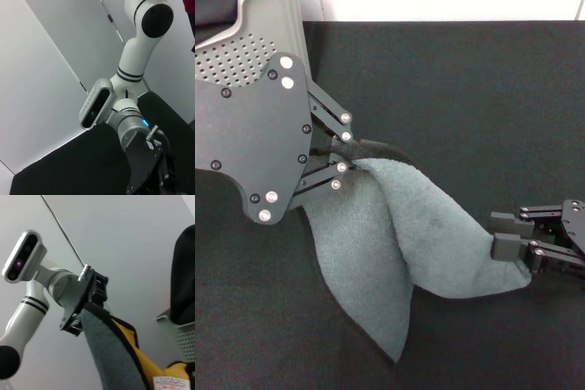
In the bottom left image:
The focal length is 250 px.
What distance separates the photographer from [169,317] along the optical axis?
1.915 ft

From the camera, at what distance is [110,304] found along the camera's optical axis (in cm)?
76.1

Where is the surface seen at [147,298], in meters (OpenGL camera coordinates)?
(0.157, -0.018, -0.764)

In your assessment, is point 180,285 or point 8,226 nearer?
point 180,285

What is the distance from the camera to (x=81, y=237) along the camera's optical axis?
0.774m

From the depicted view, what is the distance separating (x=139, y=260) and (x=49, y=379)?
0.457 metres

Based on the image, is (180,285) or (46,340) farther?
(46,340)

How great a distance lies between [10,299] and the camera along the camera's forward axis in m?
0.767

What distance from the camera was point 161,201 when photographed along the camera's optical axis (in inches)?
31.50

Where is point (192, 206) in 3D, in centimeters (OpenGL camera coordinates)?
(31.4, 28.3, -81.2)

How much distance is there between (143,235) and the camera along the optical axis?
784 mm

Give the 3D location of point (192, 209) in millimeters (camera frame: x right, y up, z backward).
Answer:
(316, 276, -818)

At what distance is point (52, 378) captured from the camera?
0.742m

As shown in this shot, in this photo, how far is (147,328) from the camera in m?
0.753

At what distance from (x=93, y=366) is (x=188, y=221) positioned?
55.4cm

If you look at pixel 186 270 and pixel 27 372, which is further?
pixel 27 372

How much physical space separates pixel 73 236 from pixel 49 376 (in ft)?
1.417

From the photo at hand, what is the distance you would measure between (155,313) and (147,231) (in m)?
0.260

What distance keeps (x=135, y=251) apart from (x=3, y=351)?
0.501 metres

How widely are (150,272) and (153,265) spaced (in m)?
0.025

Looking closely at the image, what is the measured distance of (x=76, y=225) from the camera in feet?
2.543
